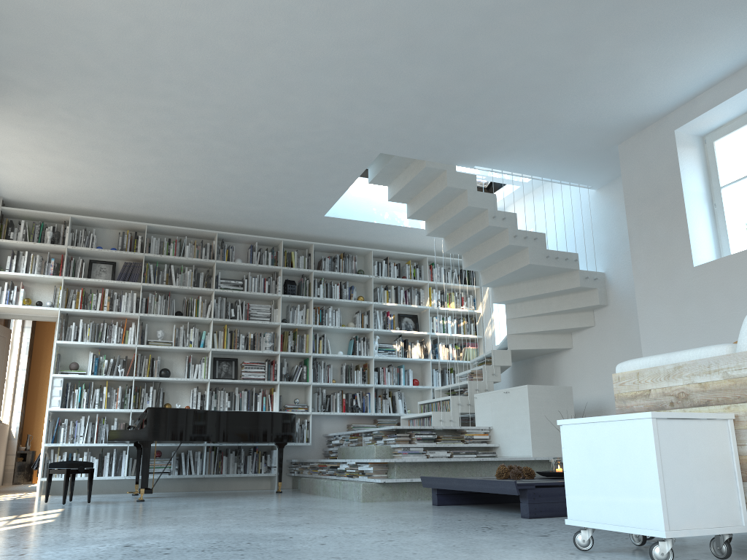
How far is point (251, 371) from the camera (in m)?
8.059
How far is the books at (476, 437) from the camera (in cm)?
667.8
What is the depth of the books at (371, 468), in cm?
568.8
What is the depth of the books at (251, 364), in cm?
808.7
